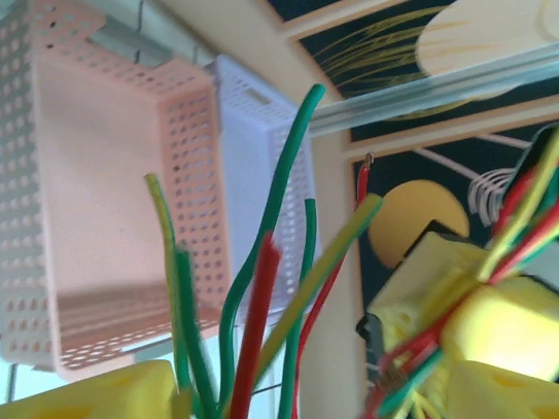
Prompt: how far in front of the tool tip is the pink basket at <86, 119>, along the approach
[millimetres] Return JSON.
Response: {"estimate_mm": 344}

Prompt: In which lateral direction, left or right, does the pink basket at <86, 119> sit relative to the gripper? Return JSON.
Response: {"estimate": "left"}

